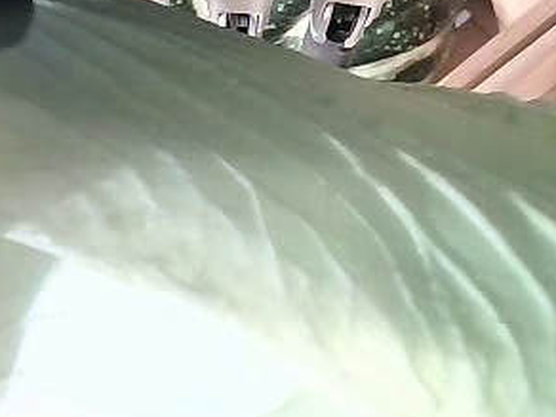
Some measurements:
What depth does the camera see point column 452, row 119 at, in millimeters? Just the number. 109
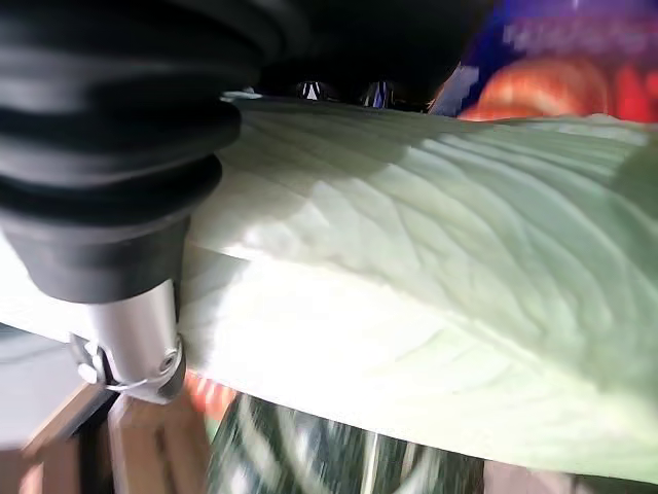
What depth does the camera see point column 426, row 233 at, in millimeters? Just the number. 94
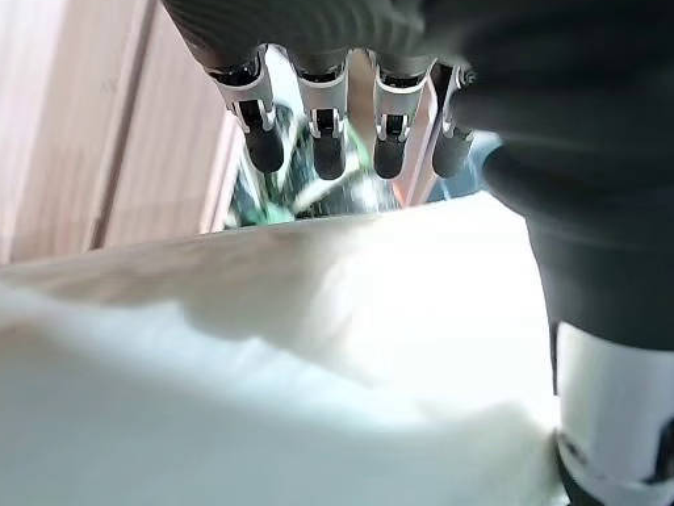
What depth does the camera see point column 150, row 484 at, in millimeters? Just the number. 114
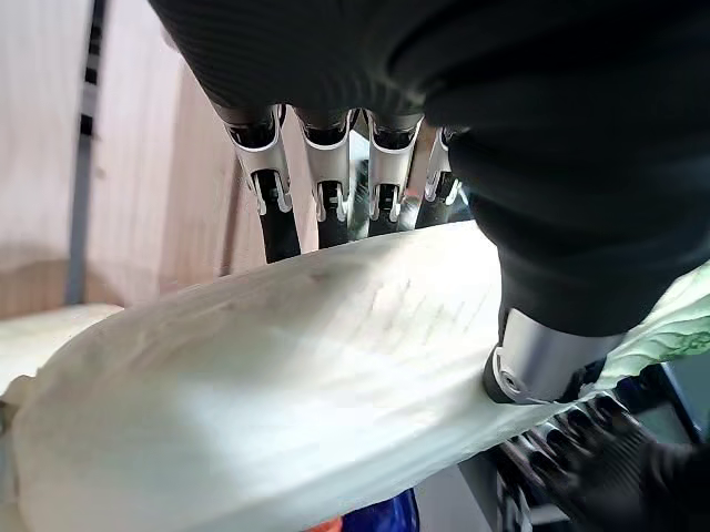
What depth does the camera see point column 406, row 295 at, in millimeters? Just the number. 122
